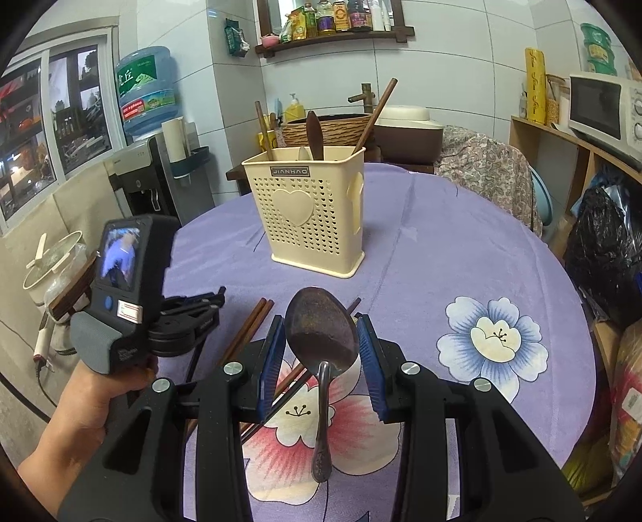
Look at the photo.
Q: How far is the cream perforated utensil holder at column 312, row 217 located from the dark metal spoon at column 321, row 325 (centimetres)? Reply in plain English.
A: The 3D distance between the cream perforated utensil holder at column 312, row 217 and the dark metal spoon at column 321, row 325 comes to 19.5 centimetres.
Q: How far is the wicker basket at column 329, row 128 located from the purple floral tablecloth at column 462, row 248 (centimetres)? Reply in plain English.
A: The 3D distance between the wicker basket at column 329, row 128 and the purple floral tablecloth at column 462, row 248 comes to 62.1 centimetres.
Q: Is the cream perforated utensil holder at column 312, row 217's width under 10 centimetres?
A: No
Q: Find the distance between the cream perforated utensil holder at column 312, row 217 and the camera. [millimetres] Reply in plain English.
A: The range from the camera to the cream perforated utensil holder at column 312, row 217 is 285 millimetres.
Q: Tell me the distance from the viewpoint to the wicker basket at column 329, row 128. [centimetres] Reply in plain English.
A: The distance from the camera to the wicker basket at column 329, row 128 is 74.8 centimetres.
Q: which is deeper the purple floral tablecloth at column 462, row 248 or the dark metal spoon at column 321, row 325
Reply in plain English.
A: Seen from the camera, of the purple floral tablecloth at column 462, row 248 and the dark metal spoon at column 321, row 325 the further one is the purple floral tablecloth.
